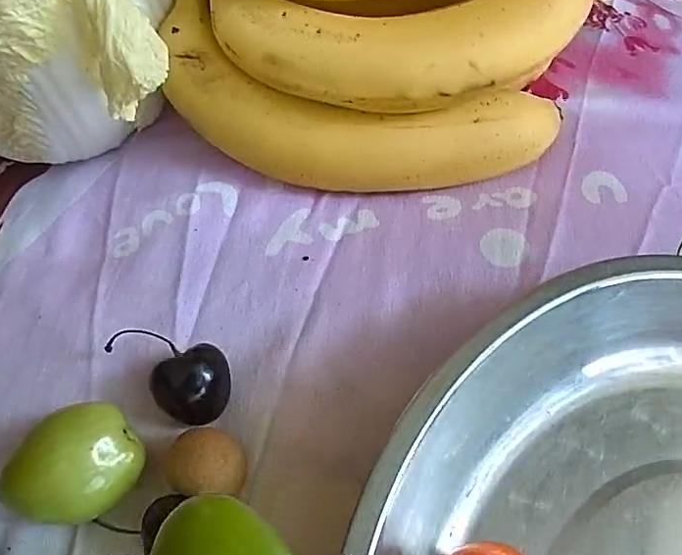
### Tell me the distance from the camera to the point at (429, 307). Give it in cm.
Depth: 21.7 cm.

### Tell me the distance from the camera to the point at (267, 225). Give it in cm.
Depth: 24.4 cm.

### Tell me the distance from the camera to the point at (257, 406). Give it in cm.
Depth: 20.4 cm.

